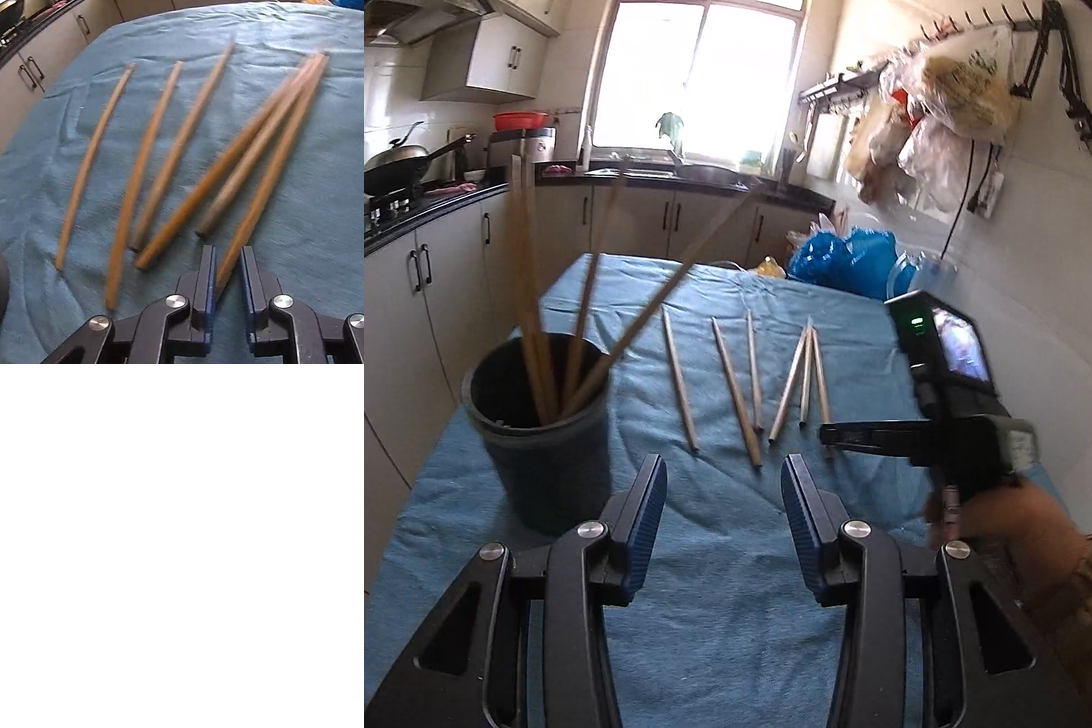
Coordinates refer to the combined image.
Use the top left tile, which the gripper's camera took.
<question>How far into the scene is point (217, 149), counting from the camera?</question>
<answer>It's about 0.171 m away.</answer>
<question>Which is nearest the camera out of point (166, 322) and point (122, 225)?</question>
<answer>Point (166, 322) is in front.</answer>
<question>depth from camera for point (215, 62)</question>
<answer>Roughly 0.237 m.</answer>
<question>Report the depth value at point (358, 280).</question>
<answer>Around 0.097 m.</answer>
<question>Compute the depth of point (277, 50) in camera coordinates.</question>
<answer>0.224 m, roughly.</answer>
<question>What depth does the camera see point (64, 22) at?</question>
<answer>Around 0.925 m.</answer>
